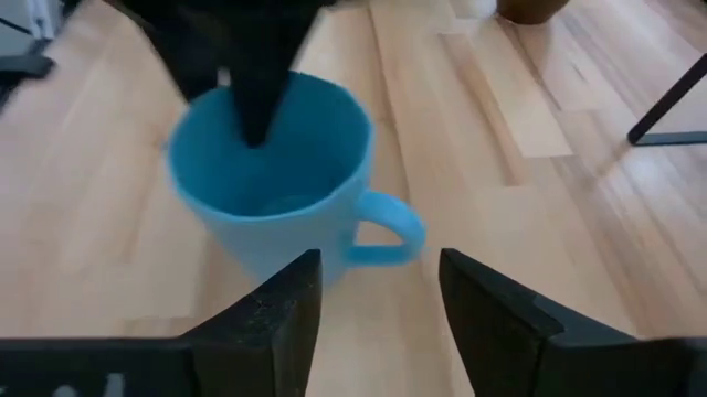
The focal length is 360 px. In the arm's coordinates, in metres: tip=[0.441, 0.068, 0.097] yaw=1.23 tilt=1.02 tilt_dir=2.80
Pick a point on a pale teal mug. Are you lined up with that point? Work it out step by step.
Pale teal mug: pixel (281, 197)
Going straight down, the gripper lands at: (372, 354)
Error right in the picture ≈ -0.054 m
Error up in the picture ≈ 0.083 m
Picture right, in the arm's axes = (cos(yaw), sin(yaw)) = (cos(1.23), sin(1.23)) = (0.334, 0.942)
Picture up, in the arm's axes = (-sin(yaw), cos(yaw)) = (-0.942, 0.334)
Move = error right · picture right + error up · picture up = -0.054 · (0.334, 0.942) + 0.083 · (-0.942, 0.334) = (-0.096, -0.023) m
Target = tip + move = (0.441, 0.068) + (-0.096, -0.023) = (0.345, 0.045) m
Distance to move = √((-0.096)² + (-0.023)²) = 0.099 m
Lined up (within 0.02 m)? 0.099 ≥ 0.02, so no
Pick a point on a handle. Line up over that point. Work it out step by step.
Handle: pixel (383, 210)
Going straight down, the gripper lands at: (372, 354)
Error right in the picture ≈ 0.002 m
Error up in the picture ≈ 0.035 m
Picture right, in the arm's axes = (cos(yaw), sin(yaw)) = (cos(1.23), sin(1.23)) = (0.334, 0.942)
Picture up, in the arm's axes = (-sin(yaw), cos(yaw)) = (-0.942, 0.334)
Move = error right · picture right + error up · picture up = 0.002 · (0.334, 0.942) + 0.035 · (-0.942, 0.334) = (-0.032, 0.014) m
Target = tip + move = (0.441, 0.068) + (-0.032, 0.014) = (0.409, 0.082) m
Distance to move = √((-0.032)² + 0.014²) = 0.035 m
Already lined up (within 0.02 m)? 0.035 ≥ 0.02, so no
